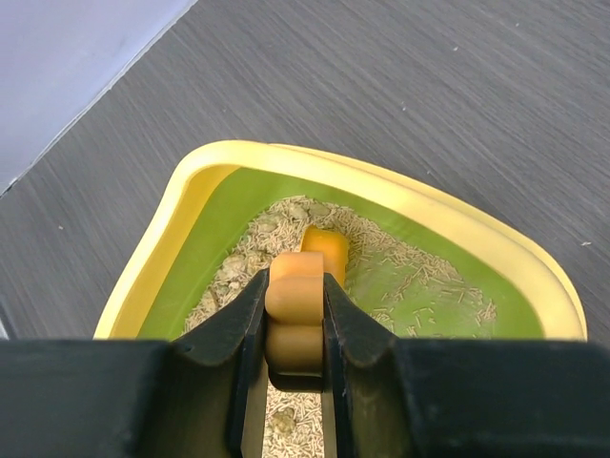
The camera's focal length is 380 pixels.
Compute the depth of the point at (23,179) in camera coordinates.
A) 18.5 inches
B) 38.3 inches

A

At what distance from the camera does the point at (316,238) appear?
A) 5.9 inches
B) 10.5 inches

B

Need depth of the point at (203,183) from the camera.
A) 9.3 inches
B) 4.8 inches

A

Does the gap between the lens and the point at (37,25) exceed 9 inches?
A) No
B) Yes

B

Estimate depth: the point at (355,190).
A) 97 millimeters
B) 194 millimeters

B

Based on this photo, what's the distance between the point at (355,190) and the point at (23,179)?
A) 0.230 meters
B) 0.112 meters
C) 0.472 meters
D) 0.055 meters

C

